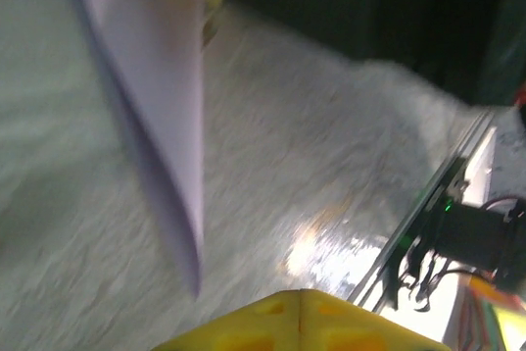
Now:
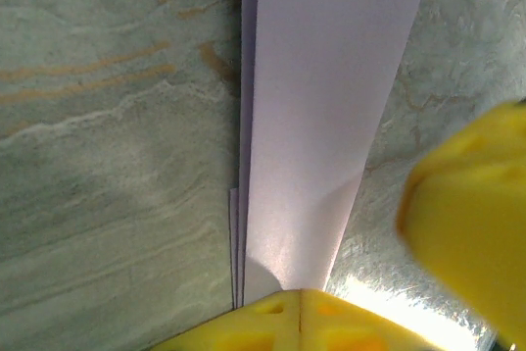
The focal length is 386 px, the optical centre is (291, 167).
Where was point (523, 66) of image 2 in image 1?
out of view
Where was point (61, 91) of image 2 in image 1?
out of view
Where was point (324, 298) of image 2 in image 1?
on the gripper
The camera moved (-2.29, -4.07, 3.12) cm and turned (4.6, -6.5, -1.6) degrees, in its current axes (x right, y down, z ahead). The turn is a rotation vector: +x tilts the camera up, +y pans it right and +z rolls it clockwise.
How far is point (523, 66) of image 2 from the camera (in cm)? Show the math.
Match in image 1: out of view, so can't triangulate
Depth: about 21.1 cm
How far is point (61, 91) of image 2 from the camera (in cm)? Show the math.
Match in image 1: out of view, so can't triangulate
Depth: about 5.1 cm
